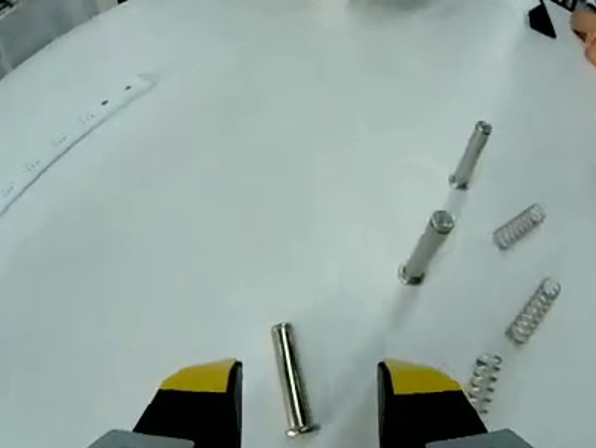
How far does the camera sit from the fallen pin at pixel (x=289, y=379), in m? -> 0.152 m
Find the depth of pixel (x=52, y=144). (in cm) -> 28.7 cm
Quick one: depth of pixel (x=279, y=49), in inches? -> 14.1 in
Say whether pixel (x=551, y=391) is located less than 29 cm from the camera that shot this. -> Yes
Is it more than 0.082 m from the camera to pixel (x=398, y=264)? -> Yes
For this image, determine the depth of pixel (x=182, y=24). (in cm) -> 45.2 cm
